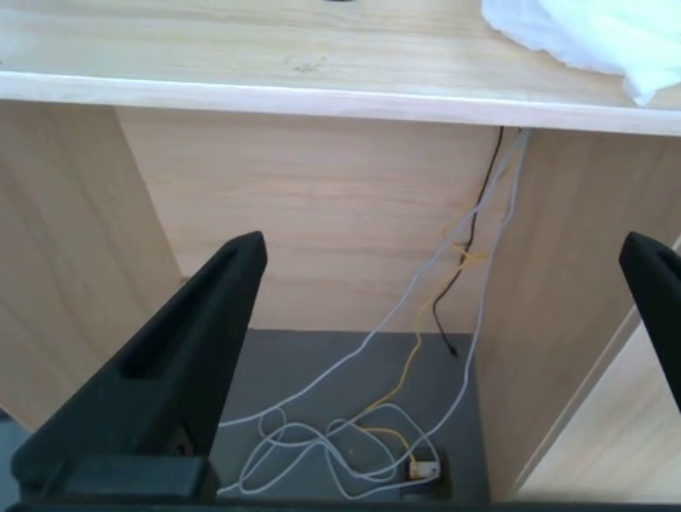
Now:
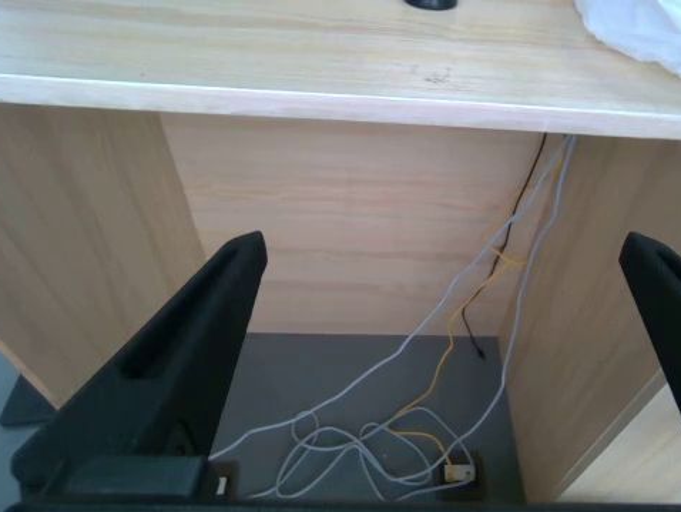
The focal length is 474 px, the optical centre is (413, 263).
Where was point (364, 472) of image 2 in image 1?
[328, 468]
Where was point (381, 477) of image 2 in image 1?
[345, 473]
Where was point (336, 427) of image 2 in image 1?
[303, 422]
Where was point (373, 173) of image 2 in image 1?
[332, 168]
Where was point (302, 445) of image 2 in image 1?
[268, 441]
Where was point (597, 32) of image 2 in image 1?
[492, 20]
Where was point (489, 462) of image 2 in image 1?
[453, 459]
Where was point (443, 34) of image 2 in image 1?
[334, 24]
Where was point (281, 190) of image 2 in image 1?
[241, 186]
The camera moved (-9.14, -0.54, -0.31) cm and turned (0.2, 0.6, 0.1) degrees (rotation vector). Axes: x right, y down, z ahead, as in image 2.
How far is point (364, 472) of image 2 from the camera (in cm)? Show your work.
Match in image 1: (328, 468)
Lens distortion: small
Without the rotation = (328, 468) rotated by (-0.2, -0.6, -0.1) degrees = (323, 471)
Disparity in x = 323 - 364 = -41 px
Pixels from centre = 323 - 413 = -90 px
Depth = (focal length · move right - pixels from centre · move ahead) / disparity = (474 · (-9.14) - (-90) · (-0.31)) / (-41) = (-4332.36 - 27.9) / (-41) = -4360.26 / (-41) = 106.3 cm
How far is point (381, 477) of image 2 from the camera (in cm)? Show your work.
Match in image 1: (345, 473)
Lens distortion: small
Without the rotation = (345, 473) rotated by (-0.2, -0.6, -0.1) degrees = (340, 475)
Disparity in x = 340 - 381 = -41 px
Pixels from centre = 340 - 413 = -73 px
Depth = (focal length · move right - pixels from centre · move ahead) / disparity = (474 · (-9.14) - (-73) · (-0.31)) / (-41) = (-4332.36 - 22.63) / (-41) = -4354.99 / (-41) = 106.2 cm
